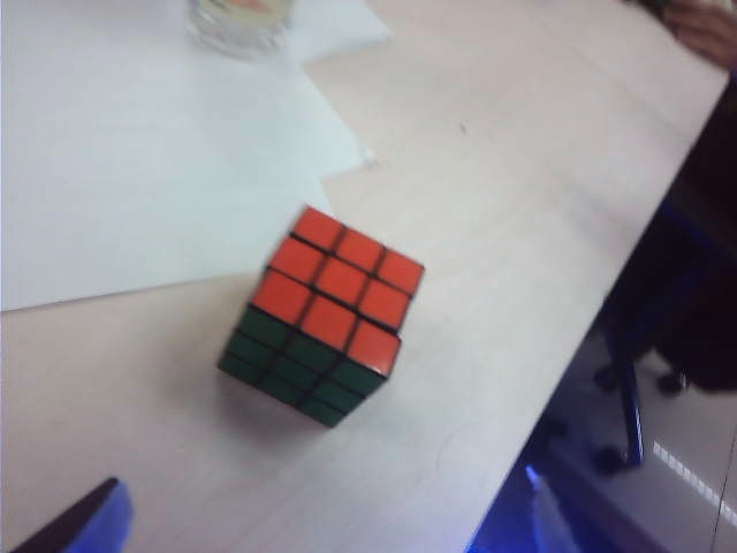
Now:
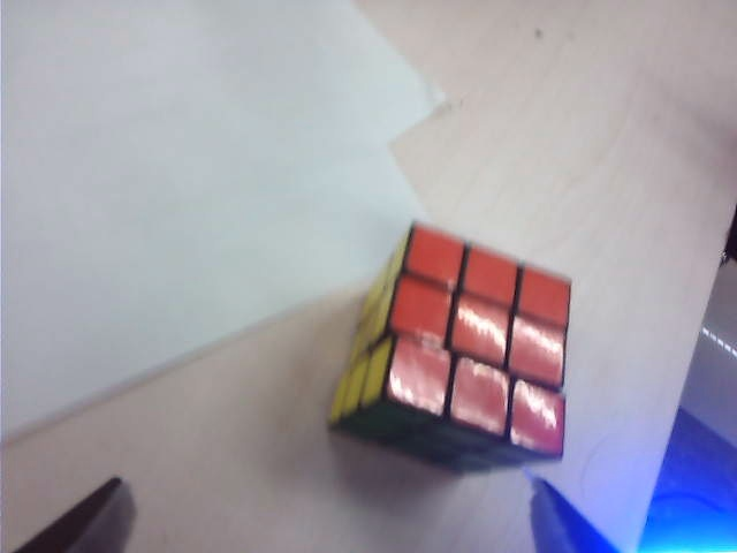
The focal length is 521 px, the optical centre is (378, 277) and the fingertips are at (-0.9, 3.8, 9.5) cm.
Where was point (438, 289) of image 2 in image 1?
[315, 250]
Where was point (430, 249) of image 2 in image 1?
[315, 223]
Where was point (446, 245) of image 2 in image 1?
[328, 224]
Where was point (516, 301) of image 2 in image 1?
[376, 269]
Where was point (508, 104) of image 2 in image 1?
[427, 170]
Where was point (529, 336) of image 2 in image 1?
[379, 294]
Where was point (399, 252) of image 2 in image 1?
[293, 223]
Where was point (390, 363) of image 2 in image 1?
[262, 285]
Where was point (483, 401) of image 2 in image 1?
[330, 325]
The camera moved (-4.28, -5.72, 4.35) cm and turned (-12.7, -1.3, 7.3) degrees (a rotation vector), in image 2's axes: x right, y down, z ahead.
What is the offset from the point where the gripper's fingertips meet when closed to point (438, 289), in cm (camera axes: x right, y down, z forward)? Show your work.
Match in image 1: (315, 250)
Lens distortion: small
With the camera's turn undone = (315, 250) rotated by (12.7, 1.3, -7.3) degrees = (314, 139)
Parallax in y = 139 − 289 = -150 px
Pixels from centre = 139 − 277 = -138 px
Depth = (focal length × move down − pixels from centre × move ahead) / parallax = (521 × (-5.72) − (-138) × 4.35) / (-150) = (-2980.12 − (-600.3)) / (-150) = -2379.82 / (-150) = 15.9 cm
Right of the camera = (x − centre x) × depth / focal length = (438 − 378) × 15.9 / 521 = 1.8 cm
Down from the camera = (y − centre y) × depth / focal length = (289 − 277) × 15.9 / 521 = 0.4 cm
Offset = (right, down, depth) − fingertips = (1.8, 0.4, 15.9) − (-0.9, 3.8, 9.5) = (2.7, -3.4, 6.4) cm
Between the fingers? no
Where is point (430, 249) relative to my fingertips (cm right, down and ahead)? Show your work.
Match in image 1: (315, 223)
Lens distortion: small
With the camera's turn undone = (315, 223) rotated by (12.7, 1.3, -7.3) degrees = (310, 110)
Parallax in y = 110 − 249 = -139 px
Pixels from centre = 110 − 277 = -167 px
Depth = (focal length × move down − pixels from centre × move ahead) / parallax = (521 × (-5.72) − (-167) × 4.35) / (-139) = (-2980.12 − (-726.45)) / (-139) = -2253.67 / (-139) = 16.2 cm
Right of the camera = (x − centre x) × depth / focal length = (430 − 378) × 16.2 / 521 = 1.6 cm
Down from the camera = (y − centre y) × depth / focal length = (249 − 277) × 16.2 / 521 = -0.9 cm
Offset = (right, down, depth) − fingertips = (1.6, -0.9, 16.2) − (-0.9, 3.8, 9.5) = (2.5, -4.7, 6.7) cm
Between the fingers? no
